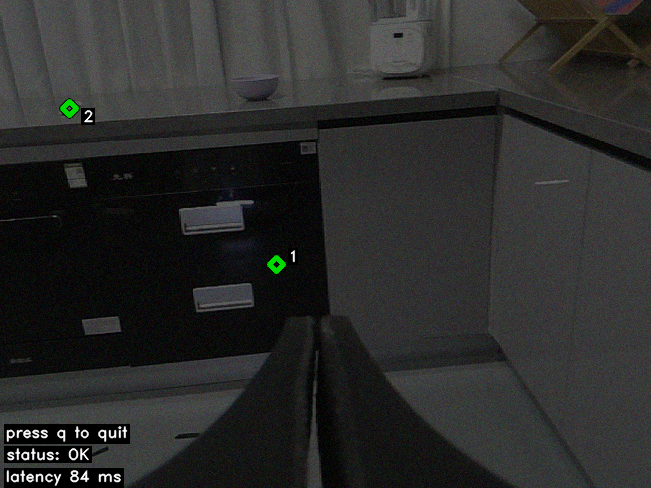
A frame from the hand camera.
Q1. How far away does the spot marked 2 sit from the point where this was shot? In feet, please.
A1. 5 ft

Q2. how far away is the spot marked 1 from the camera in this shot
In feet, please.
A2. 5 ft

